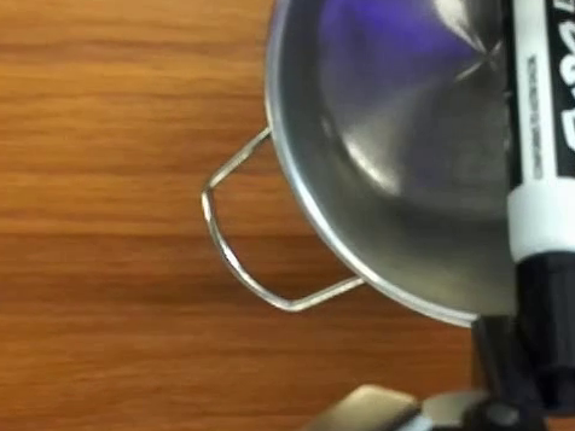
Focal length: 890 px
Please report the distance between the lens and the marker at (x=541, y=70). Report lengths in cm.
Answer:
16.9cm
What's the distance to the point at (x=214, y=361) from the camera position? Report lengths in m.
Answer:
0.252m
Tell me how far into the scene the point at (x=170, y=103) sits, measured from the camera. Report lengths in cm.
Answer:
23.8cm
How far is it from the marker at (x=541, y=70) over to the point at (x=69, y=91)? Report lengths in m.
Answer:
0.126m
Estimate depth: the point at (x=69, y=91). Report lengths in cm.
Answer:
24.1cm
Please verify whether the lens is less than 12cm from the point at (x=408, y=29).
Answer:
no
